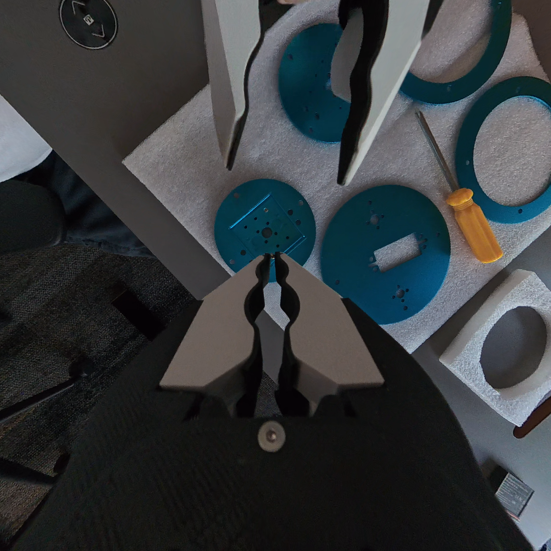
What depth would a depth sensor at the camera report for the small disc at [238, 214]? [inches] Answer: 7.0 in.
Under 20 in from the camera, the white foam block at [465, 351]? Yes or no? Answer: Yes.
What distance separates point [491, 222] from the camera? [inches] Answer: 8.3 in.
